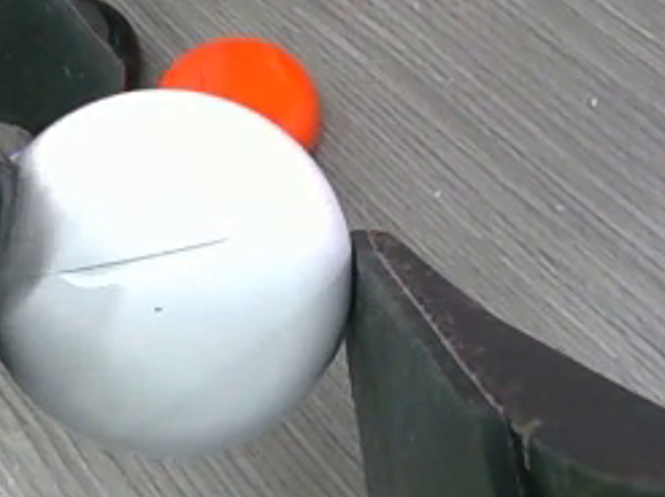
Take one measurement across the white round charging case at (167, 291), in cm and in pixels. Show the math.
Real size ≈ 4.5 cm
Opposite edges: (122, 447), (223, 100)
Size in the image = √((223 - 122)² + (447 - 100)²) = 361 px
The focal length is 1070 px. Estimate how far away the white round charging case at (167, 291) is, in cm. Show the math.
Distance = focal length × real size / size in the image = 1070 × 4.5 / 361 = 13.3 cm
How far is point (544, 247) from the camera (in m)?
0.29
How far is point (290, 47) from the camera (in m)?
0.33
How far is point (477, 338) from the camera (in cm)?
10.0
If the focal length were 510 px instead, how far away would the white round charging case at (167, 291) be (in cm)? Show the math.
Distance = focal length × real size / size in the image = 510 × 4.5 / 361 = 6.4 cm
